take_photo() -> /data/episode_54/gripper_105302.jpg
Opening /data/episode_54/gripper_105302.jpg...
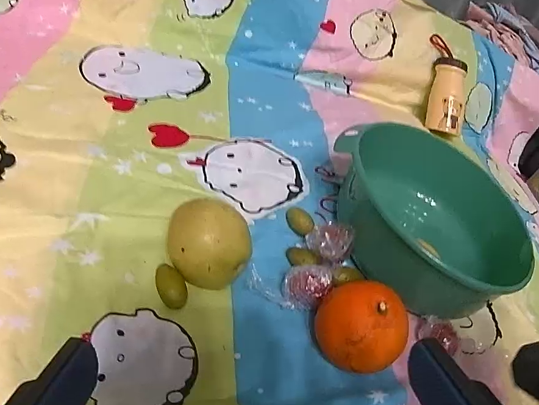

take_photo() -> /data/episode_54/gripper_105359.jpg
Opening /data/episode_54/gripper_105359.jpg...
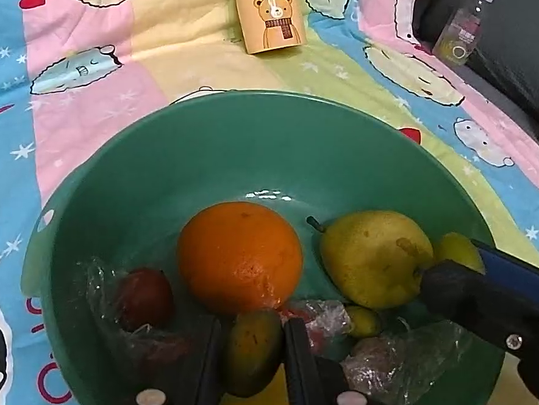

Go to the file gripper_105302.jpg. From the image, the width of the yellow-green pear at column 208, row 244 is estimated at 54 mm.
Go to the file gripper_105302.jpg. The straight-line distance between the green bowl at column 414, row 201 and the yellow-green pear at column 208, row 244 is 270 mm.
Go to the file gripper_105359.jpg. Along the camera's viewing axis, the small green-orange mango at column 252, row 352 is 106 mm out.
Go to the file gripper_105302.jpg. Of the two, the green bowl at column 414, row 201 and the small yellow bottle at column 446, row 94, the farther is the small yellow bottle.
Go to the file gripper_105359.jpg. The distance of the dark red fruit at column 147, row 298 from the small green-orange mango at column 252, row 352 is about 90 mm.
